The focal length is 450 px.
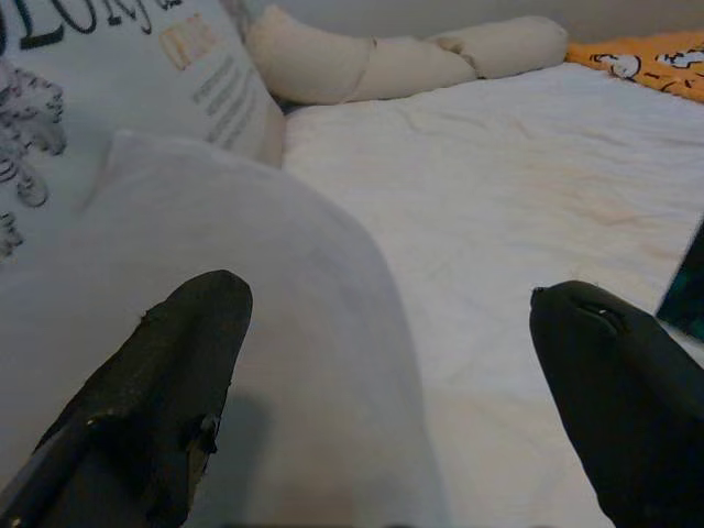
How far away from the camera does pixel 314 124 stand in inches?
36.00

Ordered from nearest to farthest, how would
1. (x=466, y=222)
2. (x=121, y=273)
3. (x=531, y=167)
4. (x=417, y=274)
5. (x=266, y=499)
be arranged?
(x=266, y=499) < (x=121, y=273) < (x=417, y=274) < (x=466, y=222) < (x=531, y=167)

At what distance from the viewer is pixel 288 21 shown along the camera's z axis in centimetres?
95.0

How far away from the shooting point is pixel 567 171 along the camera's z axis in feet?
2.099

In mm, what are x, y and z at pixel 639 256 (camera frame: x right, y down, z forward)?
(296, -9, 467)

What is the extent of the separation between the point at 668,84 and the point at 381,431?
3.223 feet

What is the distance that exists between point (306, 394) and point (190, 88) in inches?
17.49

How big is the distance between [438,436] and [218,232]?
21.0 centimetres

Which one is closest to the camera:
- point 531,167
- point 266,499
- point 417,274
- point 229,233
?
point 266,499

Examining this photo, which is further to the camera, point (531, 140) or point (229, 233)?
point (531, 140)

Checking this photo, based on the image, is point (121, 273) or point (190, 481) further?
point (121, 273)

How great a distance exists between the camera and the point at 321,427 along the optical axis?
16.9 centimetres

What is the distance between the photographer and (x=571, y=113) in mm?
814

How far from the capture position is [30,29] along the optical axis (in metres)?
0.312

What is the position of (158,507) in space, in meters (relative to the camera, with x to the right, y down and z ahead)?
(-0.028, 0.035, 0.066)

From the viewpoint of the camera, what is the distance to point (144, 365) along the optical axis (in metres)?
0.065

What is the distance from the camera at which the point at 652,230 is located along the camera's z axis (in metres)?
0.500

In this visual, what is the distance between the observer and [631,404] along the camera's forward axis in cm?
6.9

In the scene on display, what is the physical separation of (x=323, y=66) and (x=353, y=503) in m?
0.960

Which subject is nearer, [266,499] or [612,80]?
[266,499]

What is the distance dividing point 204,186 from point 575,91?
0.871 meters

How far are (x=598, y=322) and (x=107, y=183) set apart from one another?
0.943 feet

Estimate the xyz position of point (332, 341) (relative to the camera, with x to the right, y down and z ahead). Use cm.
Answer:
(-1.0, 3.5, 20.8)
